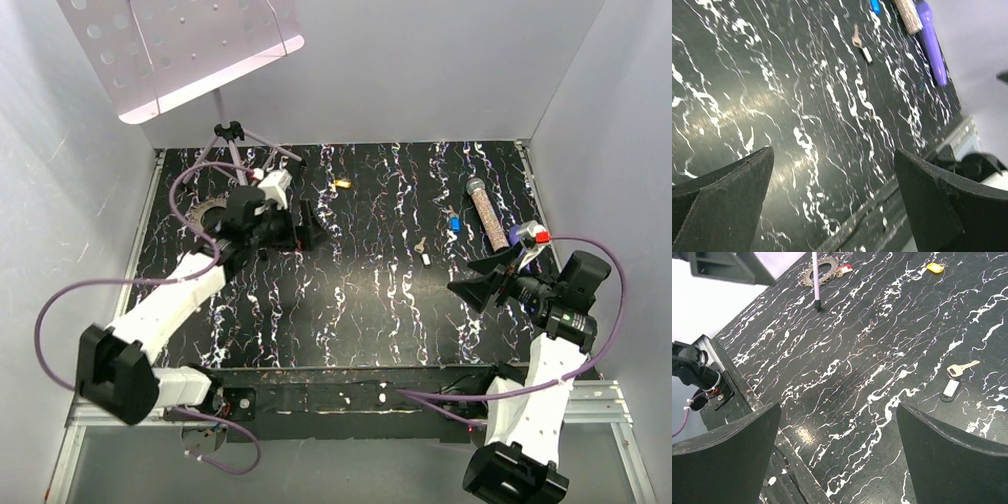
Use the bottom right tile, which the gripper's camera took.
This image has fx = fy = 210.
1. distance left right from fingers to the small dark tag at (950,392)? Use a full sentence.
Relative to the jaws, the side-to-side position of the small dark tag at (950,392) is 7.4 inches to the right.
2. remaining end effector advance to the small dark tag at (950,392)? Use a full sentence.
For the fingertips to be even with the small dark tag at (950,392), the arm must advance 5.0 inches.
